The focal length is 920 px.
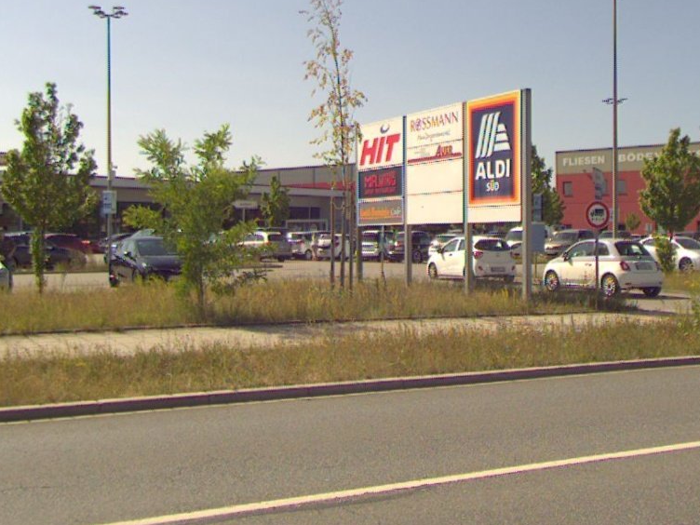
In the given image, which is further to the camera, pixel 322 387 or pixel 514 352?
pixel 514 352

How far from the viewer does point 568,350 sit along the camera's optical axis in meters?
11.8

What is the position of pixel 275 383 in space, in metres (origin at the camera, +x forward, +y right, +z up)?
(9.40, -0.75, -1.17)

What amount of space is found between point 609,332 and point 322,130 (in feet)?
25.6

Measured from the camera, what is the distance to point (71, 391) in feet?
28.9

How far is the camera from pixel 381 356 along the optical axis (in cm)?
1046

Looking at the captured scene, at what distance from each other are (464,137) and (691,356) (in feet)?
34.2

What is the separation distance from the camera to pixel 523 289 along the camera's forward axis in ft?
64.9

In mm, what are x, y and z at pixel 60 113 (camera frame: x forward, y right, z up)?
(21315, -6717, 3352)

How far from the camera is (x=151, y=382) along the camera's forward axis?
9.41 meters

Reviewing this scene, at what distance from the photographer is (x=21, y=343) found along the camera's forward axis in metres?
12.0

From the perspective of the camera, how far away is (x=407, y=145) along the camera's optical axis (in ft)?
78.5

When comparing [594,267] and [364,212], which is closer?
[594,267]

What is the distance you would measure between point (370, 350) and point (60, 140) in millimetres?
12913

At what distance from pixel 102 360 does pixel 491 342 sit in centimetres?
479

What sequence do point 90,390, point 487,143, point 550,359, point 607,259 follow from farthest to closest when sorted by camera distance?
point 607,259 > point 487,143 > point 550,359 > point 90,390

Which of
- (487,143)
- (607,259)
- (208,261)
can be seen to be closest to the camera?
(208,261)

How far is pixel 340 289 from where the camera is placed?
17604 millimetres

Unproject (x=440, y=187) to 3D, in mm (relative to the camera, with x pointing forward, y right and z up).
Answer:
(22613, 2253, 1794)

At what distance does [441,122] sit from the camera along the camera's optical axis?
2249cm

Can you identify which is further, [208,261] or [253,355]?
[208,261]

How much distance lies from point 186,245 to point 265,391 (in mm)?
6772

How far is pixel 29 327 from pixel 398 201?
12.5 metres
